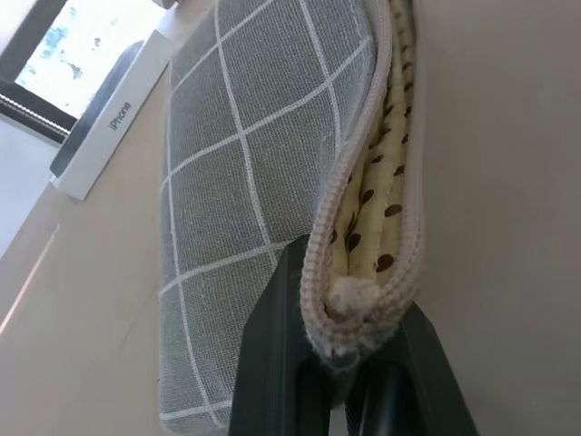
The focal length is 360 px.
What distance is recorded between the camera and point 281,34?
121 millimetres

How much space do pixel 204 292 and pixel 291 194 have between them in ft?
0.132

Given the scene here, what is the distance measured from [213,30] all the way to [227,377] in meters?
0.131

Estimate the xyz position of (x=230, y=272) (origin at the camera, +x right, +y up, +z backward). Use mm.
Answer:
(-18, -16, -108)

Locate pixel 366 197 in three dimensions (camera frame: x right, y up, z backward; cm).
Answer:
(1.5, 0.4, -7.5)

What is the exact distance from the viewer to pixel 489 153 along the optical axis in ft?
0.339

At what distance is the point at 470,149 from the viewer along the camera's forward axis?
0.107 meters

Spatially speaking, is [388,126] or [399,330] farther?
[388,126]

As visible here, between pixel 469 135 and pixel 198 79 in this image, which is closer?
pixel 469 135

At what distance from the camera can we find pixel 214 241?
0.115 m

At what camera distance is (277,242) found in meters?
0.102

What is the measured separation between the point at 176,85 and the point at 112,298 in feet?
0.476

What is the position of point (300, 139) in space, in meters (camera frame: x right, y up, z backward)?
(0.003, 0.024, -0.108)

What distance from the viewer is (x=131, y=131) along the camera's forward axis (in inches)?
14.07

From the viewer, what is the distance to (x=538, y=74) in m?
0.106

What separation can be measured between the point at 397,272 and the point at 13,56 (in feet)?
2.376

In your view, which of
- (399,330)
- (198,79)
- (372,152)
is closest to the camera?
(399,330)

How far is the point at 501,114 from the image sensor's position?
4.20 inches

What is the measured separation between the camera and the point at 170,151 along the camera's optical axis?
0.482 feet

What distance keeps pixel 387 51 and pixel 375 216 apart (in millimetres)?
48

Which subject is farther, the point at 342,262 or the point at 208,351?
the point at 208,351

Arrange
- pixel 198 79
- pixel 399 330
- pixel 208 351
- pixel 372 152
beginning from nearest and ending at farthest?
pixel 399 330, pixel 372 152, pixel 208 351, pixel 198 79

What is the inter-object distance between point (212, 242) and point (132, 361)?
4.39 inches
